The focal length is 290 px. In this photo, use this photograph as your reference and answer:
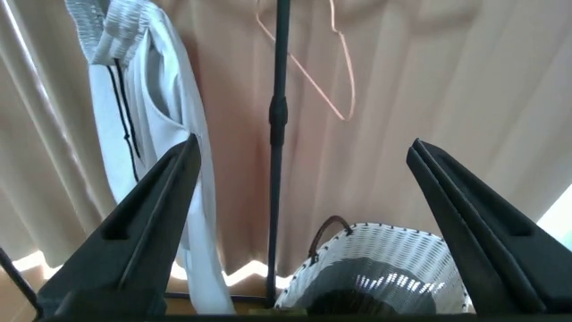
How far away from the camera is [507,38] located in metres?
0.591

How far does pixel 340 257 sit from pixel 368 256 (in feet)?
0.288

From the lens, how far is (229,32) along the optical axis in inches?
22.52

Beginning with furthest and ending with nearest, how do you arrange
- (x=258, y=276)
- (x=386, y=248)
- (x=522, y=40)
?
(x=258, y=276) → (x=386, y=248) → (x=522, y=40)

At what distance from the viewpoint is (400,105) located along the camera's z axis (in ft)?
2.325

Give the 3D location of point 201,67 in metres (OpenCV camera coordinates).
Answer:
(-0.174, -0.200, 0.621)

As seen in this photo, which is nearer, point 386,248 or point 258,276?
point 386,248

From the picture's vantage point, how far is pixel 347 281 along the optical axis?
2.952 feet

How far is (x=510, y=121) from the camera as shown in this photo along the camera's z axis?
68.3cm

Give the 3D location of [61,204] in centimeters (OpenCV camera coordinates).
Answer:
(-61.9, 12.0, 80.5)

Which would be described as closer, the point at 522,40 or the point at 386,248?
the point at 522,40

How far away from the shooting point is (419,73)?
0.661 meters

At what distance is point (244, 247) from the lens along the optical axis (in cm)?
103.6

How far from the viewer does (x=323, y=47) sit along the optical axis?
605 mm

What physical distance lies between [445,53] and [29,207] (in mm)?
1133

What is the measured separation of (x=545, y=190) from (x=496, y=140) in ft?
0.742

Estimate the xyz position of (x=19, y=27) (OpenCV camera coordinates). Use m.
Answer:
(-0.491, -0.249, 0.538)

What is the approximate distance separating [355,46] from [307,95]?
0.471 ft

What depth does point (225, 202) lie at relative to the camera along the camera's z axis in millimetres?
870

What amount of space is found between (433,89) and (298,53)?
33.8 centimetres

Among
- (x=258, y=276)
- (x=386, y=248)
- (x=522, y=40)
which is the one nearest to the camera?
(x=522, y=40)

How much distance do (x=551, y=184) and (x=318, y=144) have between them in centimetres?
63.5
